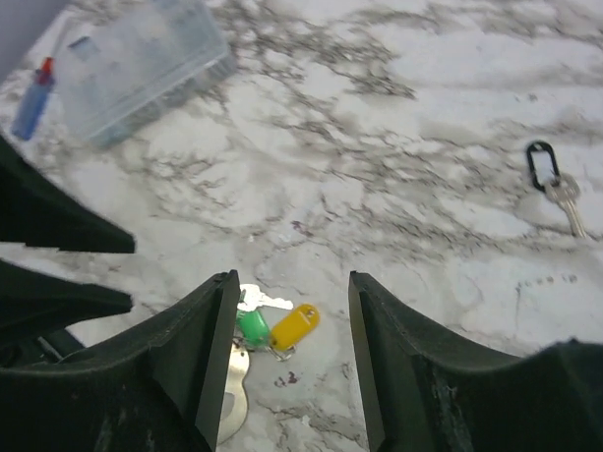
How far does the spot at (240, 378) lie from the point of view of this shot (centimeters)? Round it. 33 cm
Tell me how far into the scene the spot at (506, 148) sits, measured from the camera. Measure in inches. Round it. 13 in
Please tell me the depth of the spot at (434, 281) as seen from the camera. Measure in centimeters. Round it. 31 cm
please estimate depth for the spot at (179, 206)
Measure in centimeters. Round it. 41 cm
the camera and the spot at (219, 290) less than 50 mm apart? no
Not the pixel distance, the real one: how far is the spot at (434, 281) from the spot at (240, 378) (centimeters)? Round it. 18 cm
